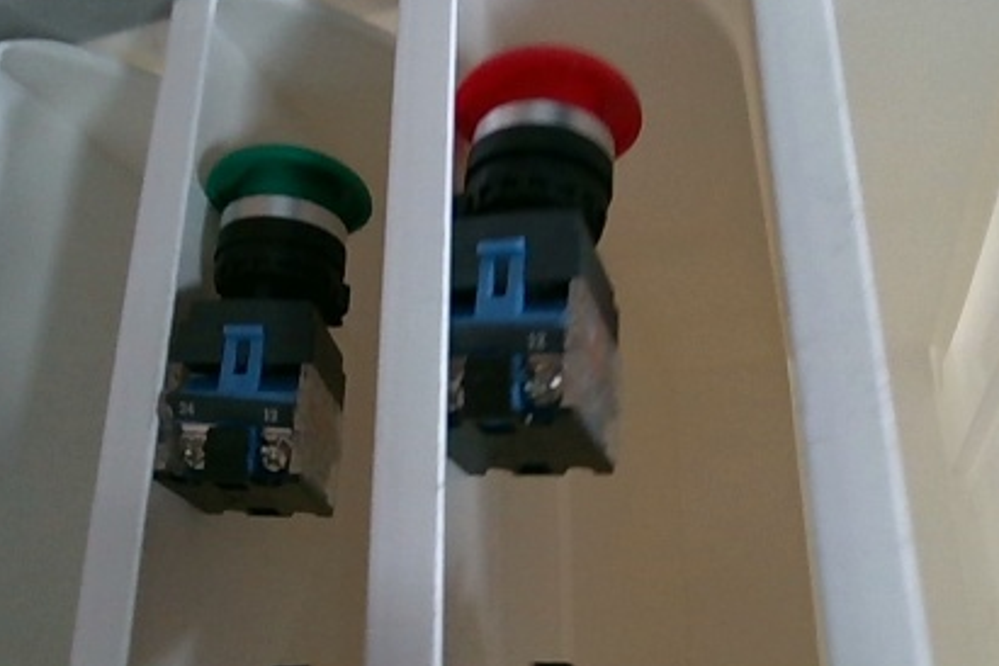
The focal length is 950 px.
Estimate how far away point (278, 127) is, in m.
0.233
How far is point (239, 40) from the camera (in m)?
0.225
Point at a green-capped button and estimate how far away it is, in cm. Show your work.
Position in the image: (295, 171)
Edges: (212, 170), (370, 197)
Size in pixels = sqrt((370 - 212)^2 + (197 - 170)^2) = 160 px
Real size: about 3.5 cm
Distance from the camera = focal length * real size / size in pixels = 950 * 3.5 / 160 = 20.8 cm
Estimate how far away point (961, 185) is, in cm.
28.7
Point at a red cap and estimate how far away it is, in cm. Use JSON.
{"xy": [577, 78], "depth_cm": 17.9}
